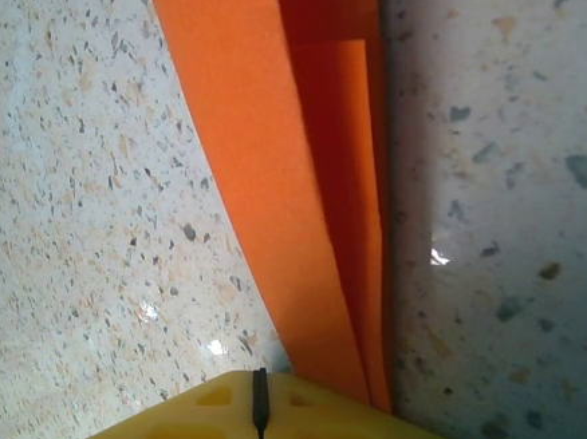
Query: What is the distance between the camera and the spot at column 386, row 52, in cm? A rough figure will do. Format: JSON
Result: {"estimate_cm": 7}
Query: Estimate depth: the spot at column 316, row 237. [cm] A rough figure will do. Format: JSON
Result: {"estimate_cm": 7}
Query: How far is the spot at column 393, row 180 from where the picture was taken, in cm? A rough figure will do. Format: JSON
Result: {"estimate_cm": 7}
Query: What's the z-distance of the spot at column 107, row 162 from the camera, in cm? A rough figure will do. Format: JSON
Result: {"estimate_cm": 12}
Query: What's the camera's distance to the spot at column 43, row 233, in cm? A rough figure will do. Format: JSON
Result: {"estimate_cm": 16}
Query: From the camera, how far is the spot at column 43, row 197, in cm? A rough figure will do. Format: JSON
Result: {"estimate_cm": 15}
Query: So how far away from us is the spot at column 465, row 238 in this picture, in cm? A rough figure will do. Format: JSON
Result: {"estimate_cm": 7}
